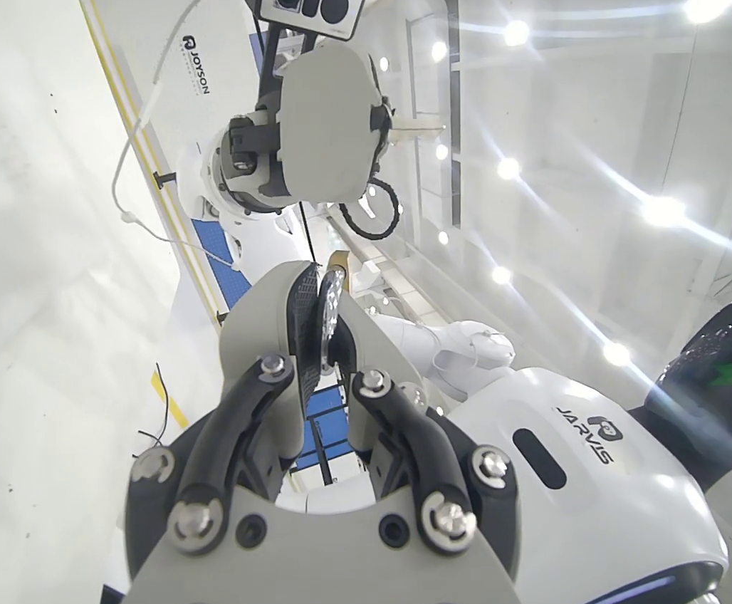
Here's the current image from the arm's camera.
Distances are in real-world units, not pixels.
I want to know how far point [177, 1] is from point [564, 275]. Use a full sentence. -> Point [177, 1] and point [564, 275] are 8.26m apart.
Distance of point [572, 294] from the lens? Use a full sentence. -> Point [572, 294] lies at roughly 7.94m from the camera.
does the camera sit more than 4m from point [467, 224]
Yes or no? -> Yes
What distance separates point [537, 402] from the camera? Use a full sentence. -> Point [537, 402] appears at a camera distance of 0.43m.
How far into the scene is point [419, 100], counting from the camera? Use a full sentence. -> The depth of point [419, 100] is 8.36m.
hey which is further back, point [564, 275] or point [520, 413]
Use a full sentence. -> Of point [564, 275] and point [520, 413], the camera is farther from point [564, 275].
